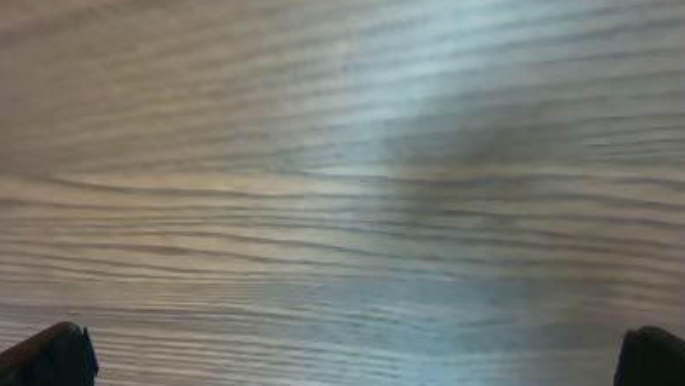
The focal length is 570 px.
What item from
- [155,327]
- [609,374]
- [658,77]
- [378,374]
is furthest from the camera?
[155,327]

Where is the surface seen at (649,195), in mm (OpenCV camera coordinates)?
(132, 1, 240)

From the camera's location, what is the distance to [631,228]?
24.4 centimetres

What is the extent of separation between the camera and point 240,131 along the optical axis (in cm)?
27.7

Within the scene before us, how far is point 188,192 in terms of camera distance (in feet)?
0.950

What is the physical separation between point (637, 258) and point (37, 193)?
0.303 m

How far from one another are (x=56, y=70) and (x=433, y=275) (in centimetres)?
22.0

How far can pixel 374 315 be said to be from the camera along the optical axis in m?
0.279

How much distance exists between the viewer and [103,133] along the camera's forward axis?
29.4 centimetres

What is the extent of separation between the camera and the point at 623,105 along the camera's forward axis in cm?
23.5

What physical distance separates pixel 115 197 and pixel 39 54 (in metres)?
0.086

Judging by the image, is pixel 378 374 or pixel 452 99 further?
pixel 378 374

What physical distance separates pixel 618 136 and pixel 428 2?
0.101 metres

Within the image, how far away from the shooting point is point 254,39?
0.267m

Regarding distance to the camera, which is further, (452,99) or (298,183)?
(298,183)

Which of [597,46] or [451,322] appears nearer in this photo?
[597,46]

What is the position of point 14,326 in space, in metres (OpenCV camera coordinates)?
(-0.186, 0.075, 0.330)

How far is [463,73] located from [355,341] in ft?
0.457

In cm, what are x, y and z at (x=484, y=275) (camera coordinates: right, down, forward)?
(6.6, 3.8, 26.3)

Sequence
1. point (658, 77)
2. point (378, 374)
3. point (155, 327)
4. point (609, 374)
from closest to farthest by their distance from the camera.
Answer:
point (658, 77) → point (609, 374) → point (378, 374) → point (155, 327)

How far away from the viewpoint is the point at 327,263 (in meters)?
0.279

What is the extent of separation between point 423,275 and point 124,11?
197 mm

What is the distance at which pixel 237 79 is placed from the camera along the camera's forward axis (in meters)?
0.272
